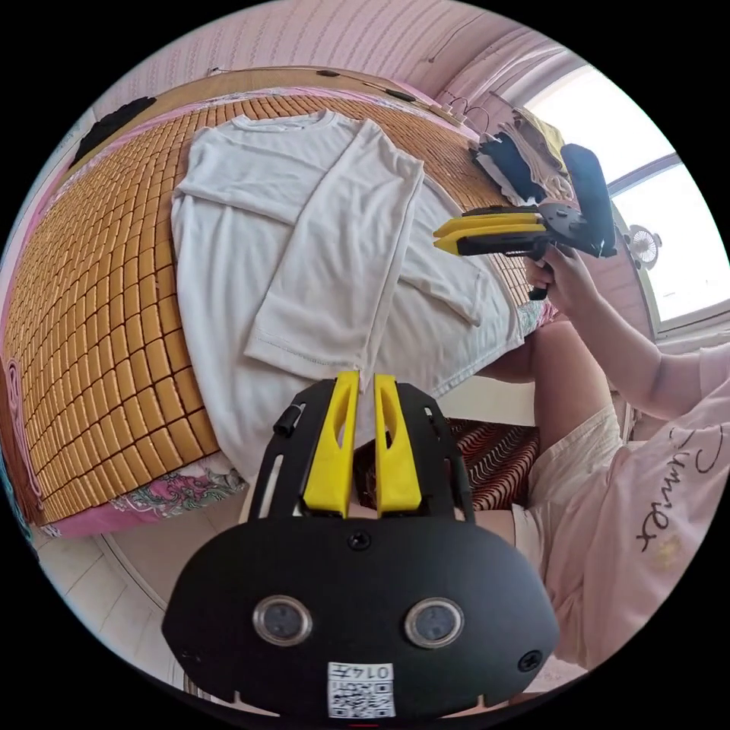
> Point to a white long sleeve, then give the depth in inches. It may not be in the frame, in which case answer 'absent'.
(251,251), 7.9 in
